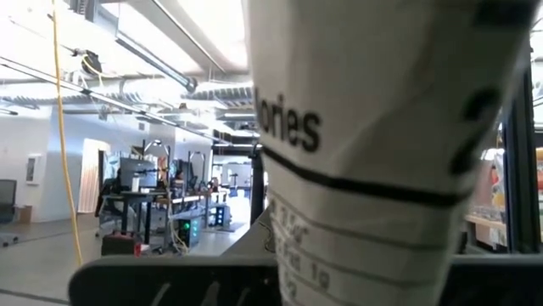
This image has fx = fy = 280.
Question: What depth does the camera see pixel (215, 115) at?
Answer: 520 cm

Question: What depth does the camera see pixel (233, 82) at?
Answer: 454 cm

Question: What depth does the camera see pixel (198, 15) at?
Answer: 314 cm

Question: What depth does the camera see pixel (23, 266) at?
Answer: 322 cm

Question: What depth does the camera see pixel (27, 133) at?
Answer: 489 cm

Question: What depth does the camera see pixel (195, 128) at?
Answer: 523 cm

